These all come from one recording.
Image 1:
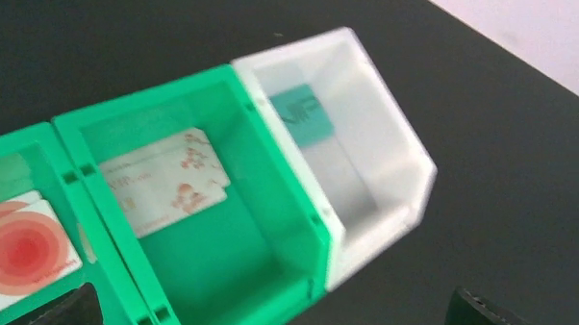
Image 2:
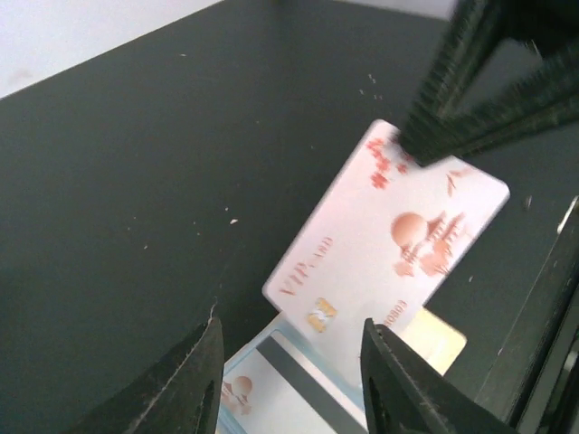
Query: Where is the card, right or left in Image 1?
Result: Left.
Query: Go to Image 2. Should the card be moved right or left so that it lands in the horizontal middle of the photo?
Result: Left.
